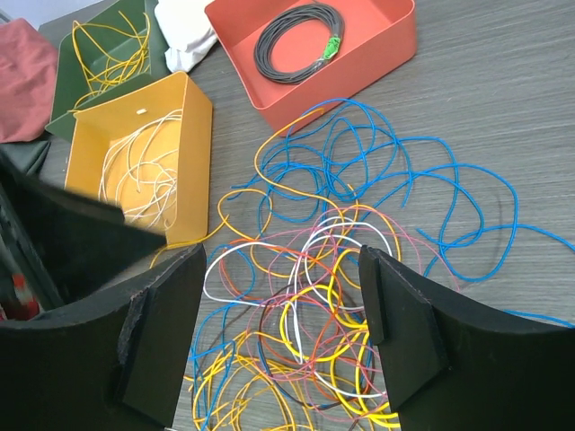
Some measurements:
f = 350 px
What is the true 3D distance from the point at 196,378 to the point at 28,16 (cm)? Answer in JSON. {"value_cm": 85.6}
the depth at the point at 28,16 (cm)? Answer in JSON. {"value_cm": 75.1}
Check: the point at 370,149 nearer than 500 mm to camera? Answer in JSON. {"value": true}
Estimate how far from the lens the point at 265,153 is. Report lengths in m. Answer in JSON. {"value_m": 0.409}
